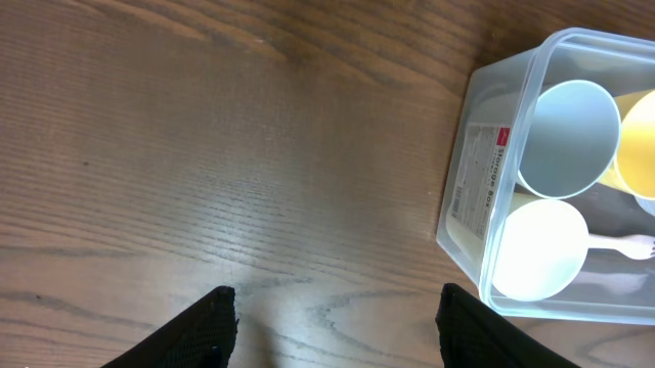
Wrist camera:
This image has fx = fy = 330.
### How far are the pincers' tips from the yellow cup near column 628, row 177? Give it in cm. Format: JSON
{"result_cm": 25.0}

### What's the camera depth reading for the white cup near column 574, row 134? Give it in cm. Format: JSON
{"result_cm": 23.6}

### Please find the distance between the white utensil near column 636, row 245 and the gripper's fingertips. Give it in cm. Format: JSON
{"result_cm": 39.4}

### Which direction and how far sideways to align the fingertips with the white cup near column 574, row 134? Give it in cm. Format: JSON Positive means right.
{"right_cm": 17.5}

